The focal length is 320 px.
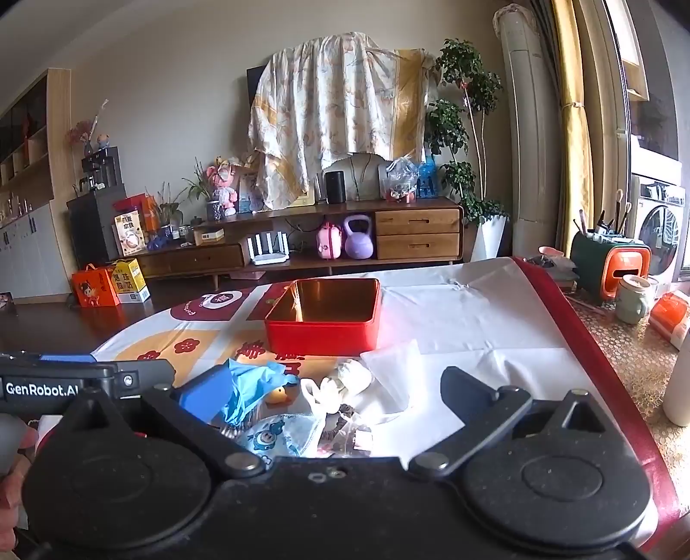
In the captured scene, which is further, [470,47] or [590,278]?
[470,47]

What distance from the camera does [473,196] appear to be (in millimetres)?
1814

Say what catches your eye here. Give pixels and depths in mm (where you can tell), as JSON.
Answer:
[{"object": "orange holder", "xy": [625, 267]}, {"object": "open red tin box", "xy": [324, 317]}, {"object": "small yellow duck", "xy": [278, 394], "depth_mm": 412}, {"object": "wooden TV cabinet", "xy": [345, 241], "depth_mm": 1935}]

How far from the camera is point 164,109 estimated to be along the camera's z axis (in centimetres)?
188.4

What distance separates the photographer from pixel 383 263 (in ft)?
6.714

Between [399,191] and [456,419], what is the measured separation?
1.677 m

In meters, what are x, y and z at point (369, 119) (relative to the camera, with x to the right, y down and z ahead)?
(0.189, -1.060, 1.742)

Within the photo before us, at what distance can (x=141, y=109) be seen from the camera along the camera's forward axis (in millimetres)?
1880

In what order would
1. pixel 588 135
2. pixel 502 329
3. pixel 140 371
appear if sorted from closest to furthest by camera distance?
pixel 140 371 → pixel 502 329 → pixel 588 135

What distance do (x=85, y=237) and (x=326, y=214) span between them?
79.14 inches

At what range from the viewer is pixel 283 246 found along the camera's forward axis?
208.5 cm

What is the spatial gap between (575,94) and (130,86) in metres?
3.113

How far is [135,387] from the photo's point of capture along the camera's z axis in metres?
0.134

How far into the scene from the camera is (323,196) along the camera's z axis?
6.800 feet

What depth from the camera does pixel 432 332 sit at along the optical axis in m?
0.554

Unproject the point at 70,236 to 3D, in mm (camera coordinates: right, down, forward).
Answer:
(-2426, -520, 2119)

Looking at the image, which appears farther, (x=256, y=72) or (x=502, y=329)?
(x=256, y=72)

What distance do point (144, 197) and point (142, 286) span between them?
27.96 inches
